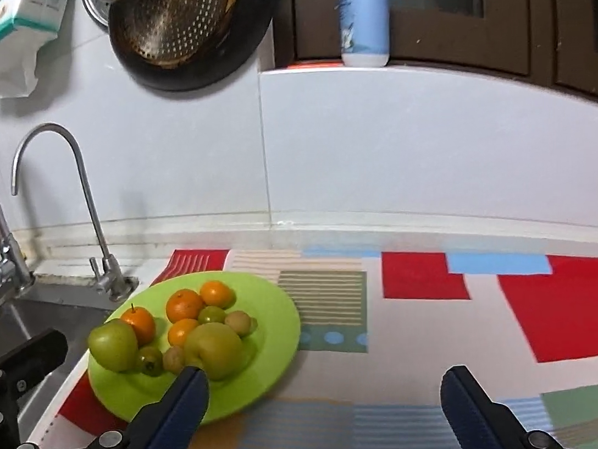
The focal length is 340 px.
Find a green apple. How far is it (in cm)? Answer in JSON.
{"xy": [214, 348], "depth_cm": 25.7}
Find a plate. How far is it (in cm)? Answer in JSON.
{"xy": [272, 345], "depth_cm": 29.9}
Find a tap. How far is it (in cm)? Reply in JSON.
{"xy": [114, 283], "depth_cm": 40.5}
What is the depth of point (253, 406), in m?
0.258
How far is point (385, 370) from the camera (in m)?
0.289
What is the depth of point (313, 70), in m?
0.344
